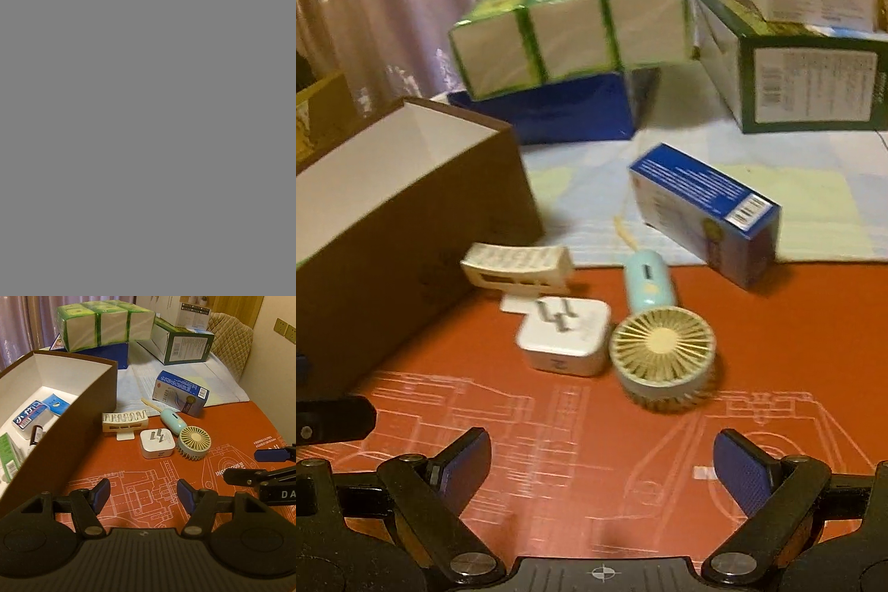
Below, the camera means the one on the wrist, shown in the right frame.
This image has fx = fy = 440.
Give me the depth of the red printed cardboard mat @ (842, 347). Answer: 27.3 cm
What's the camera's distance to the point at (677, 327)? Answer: 27.2 cm
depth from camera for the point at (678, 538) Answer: 21.3 cm
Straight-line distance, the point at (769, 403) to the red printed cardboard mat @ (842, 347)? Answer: 7.2 cm
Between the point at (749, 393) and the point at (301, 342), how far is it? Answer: 31.8 cm
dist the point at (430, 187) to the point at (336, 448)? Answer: 21.3 cm
